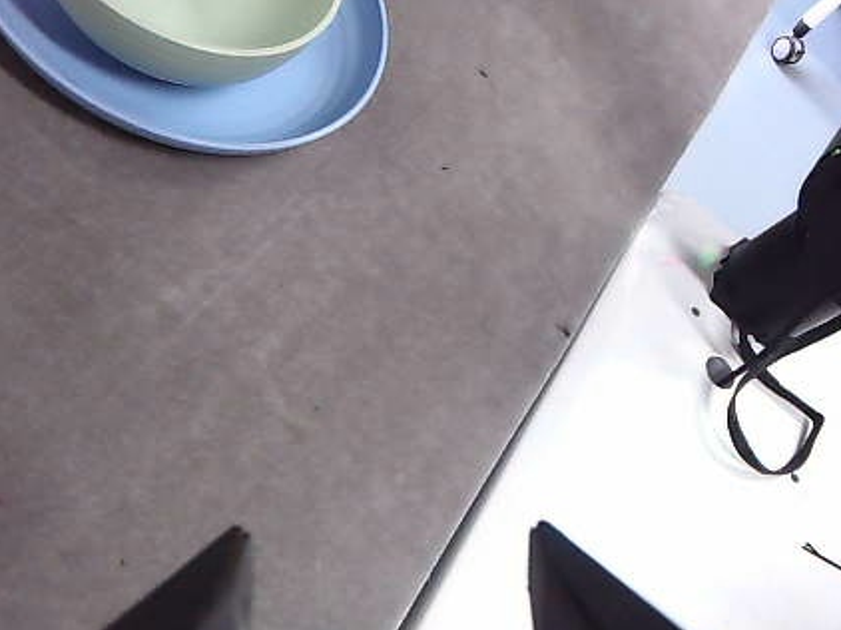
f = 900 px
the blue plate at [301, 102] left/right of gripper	left
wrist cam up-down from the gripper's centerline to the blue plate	22 mm up
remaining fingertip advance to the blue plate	349 mm
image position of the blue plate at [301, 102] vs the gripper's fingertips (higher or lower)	higher
